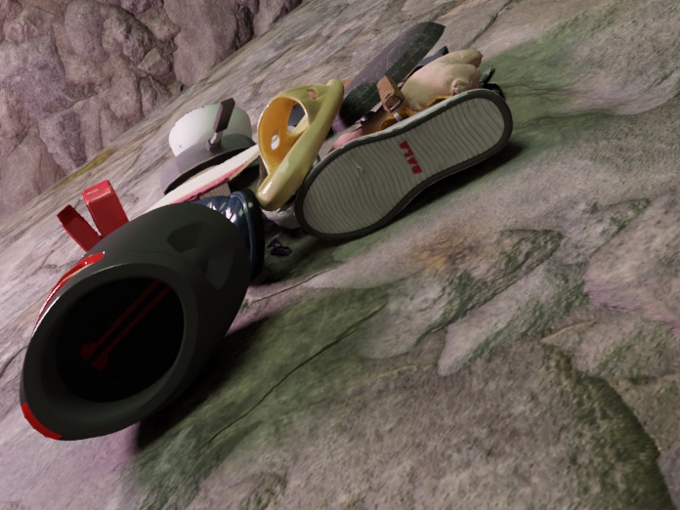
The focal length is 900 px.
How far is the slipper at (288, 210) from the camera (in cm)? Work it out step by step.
Edge pixels: (321, 141), (290, 231)
Physical span across the line of sight ≈ 12.7 cm
Span in the image = √((321 − 290)² + (231 − 141)²) = 95 px
Distance from the camera = focal length × physical span ÷ span in the image = 900 × 12.7 ÷ 95 = 120.3 cm
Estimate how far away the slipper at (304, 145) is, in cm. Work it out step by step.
Edge pixels: (331, 79), (269, 211)
Physical span across the line of sight ≈ 17.7 cm
Span in the image = √((331 − 269)² + (211 − 79)²) = 146 px
Distance from the camera = focal length × physical span ÷ span in the image = 900 × 17.7 ÷ 146 = 109.1 cm
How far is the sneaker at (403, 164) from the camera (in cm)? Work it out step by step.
Edge pixels: (296, 219), (511, 112)
Physical span across the line of sight ≈ 26.8 cm
Span in the image = √((511 − 296)² + (219 − 112)²) = 240 px
Distance from the camera = focal length × physical span ÷ span in the image = 900 × 26.8 ÷ 240 = 100.5 cm
